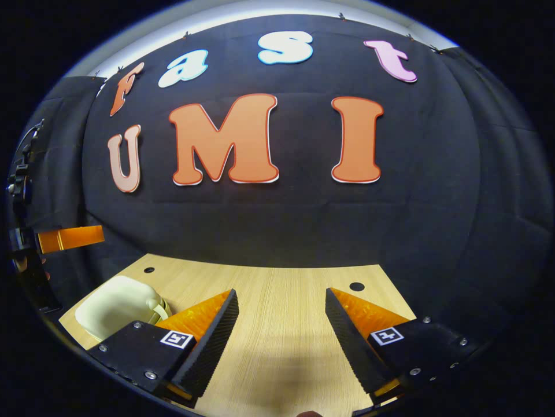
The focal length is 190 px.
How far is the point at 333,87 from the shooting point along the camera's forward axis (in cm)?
40.5

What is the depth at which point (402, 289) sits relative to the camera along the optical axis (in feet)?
2.103

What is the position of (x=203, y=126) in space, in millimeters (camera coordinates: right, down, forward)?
(-223, -282, 480)

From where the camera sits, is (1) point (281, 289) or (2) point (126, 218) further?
(2) point (126, 218)

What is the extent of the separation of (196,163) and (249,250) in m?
0.389

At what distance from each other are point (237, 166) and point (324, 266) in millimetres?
501

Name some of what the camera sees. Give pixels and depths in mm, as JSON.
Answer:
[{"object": "wooden worktop", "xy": [281, 324], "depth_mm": 397}]

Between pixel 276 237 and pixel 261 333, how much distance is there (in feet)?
1.155

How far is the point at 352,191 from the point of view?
0.526 m

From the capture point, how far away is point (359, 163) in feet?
1.593

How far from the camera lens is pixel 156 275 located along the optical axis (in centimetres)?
60.1

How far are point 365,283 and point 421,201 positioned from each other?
375mm

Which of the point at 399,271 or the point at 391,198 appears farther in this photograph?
the point at 399,271

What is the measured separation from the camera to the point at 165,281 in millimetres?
572

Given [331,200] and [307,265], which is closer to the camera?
[331,200]

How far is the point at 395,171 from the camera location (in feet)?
1.578

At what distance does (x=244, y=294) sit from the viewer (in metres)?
0.530

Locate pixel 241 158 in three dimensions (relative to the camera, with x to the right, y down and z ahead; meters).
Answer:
(-0.104, -0.163, 0.515)
